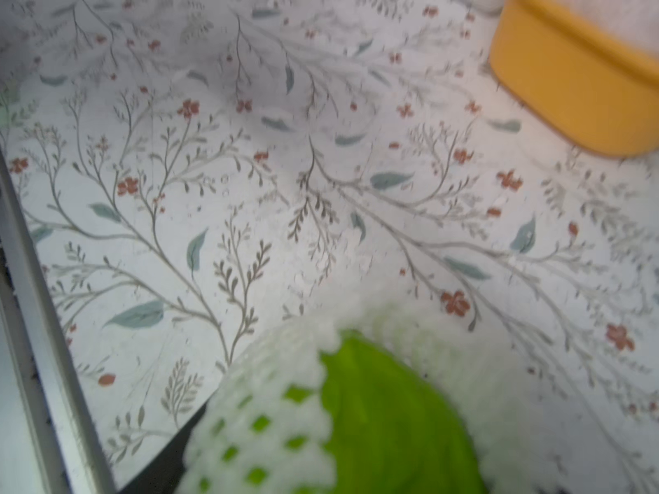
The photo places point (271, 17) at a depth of 0.281 m.
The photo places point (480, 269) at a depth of 0.166 m.
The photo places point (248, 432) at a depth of 0.071 m.
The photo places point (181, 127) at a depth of 0.227 m.
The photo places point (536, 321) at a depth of 0.152 m.
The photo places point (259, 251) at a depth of 0.180 m.
